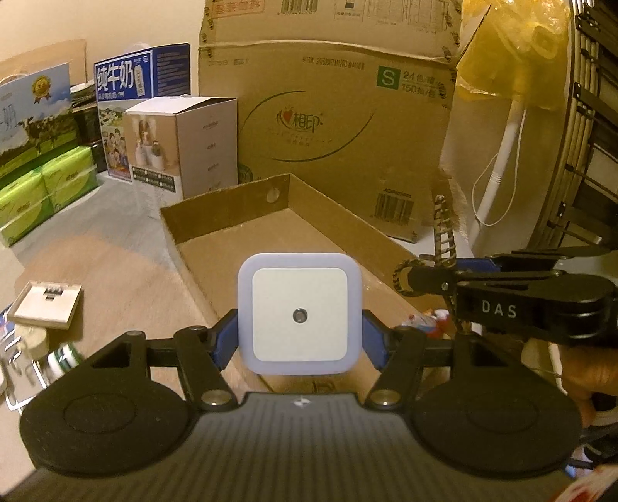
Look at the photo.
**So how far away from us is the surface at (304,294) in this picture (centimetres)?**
Roughly 13.7 cm

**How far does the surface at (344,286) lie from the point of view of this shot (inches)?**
Roughly 5.4 in

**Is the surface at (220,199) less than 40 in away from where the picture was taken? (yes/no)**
Yes

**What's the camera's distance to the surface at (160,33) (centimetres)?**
Roughly 95.6 cm

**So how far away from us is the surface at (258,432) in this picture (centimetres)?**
Roughly 4.9 cm

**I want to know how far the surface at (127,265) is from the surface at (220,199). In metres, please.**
Roughly 0.162 m

